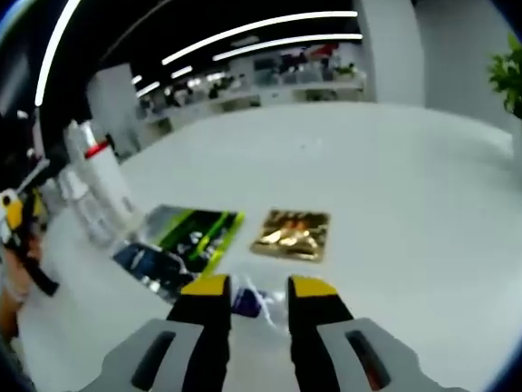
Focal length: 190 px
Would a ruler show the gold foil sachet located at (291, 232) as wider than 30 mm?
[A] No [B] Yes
B
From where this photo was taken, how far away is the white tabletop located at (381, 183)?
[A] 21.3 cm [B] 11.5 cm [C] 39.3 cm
A
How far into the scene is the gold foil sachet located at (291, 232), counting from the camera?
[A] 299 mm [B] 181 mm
B
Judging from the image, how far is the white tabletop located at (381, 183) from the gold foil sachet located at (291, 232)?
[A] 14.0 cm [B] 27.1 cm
A
